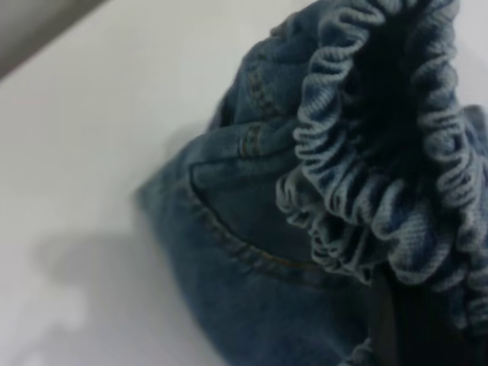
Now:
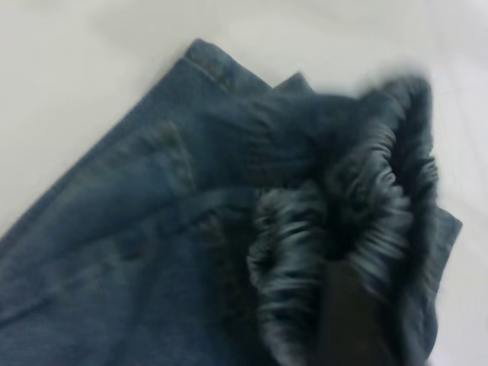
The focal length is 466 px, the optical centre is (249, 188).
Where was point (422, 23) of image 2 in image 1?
out of view
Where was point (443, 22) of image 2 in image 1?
out of view
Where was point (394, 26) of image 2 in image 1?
out of view
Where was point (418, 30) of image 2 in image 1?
out of view
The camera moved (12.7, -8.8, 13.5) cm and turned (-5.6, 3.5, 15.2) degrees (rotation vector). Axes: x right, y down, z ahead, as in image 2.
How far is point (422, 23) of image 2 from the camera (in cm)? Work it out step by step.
Same point in image 1: out of view, so can't triangulate
Depth by eye ≈ 29.9 cm
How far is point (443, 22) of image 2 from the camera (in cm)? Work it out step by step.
Same point in image 1: out of view, so can't triangulate
Depth by eye ≈ 30.3 cm
